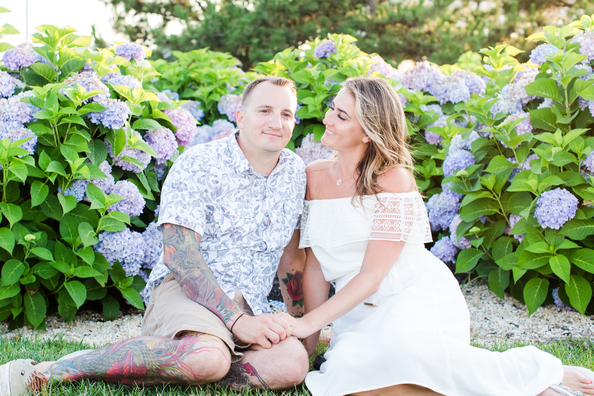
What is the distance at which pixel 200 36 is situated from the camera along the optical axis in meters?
10.9

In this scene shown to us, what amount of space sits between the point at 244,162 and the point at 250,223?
1.08 feet

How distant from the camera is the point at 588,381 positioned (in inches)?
87.5

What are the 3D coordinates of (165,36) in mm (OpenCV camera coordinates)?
(-2989, -3681, 11227)

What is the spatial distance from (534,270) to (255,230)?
1945 mm

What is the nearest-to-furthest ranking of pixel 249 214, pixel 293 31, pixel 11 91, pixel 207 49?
pixel 249 214, pixel 11 91, pixel 207 49, pixel 293 31

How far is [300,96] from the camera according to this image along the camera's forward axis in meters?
4.08

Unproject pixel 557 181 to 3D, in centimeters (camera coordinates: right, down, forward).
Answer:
(158, -10, 300)

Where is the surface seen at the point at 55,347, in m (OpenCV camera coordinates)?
(-1.32, 0.82, 2.70)

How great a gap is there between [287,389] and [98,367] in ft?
2.84

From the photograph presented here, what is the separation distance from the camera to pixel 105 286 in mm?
3188

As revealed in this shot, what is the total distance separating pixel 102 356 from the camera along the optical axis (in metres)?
2.19

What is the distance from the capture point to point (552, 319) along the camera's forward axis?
326 centimetres

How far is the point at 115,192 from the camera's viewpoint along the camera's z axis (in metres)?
3.14

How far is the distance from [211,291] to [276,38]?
29.5 ft

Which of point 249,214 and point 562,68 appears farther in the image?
point 562,68

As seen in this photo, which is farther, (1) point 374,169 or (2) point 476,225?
(2) point 476,225

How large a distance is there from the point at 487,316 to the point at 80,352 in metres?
2.59

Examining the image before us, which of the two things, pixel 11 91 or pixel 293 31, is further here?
pixel 293 31

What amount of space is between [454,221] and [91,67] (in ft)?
9.18

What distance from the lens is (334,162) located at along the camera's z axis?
116 inches

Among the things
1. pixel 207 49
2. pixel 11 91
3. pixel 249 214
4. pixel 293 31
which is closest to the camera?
pixel 249 214

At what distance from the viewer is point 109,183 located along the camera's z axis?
3.12 m
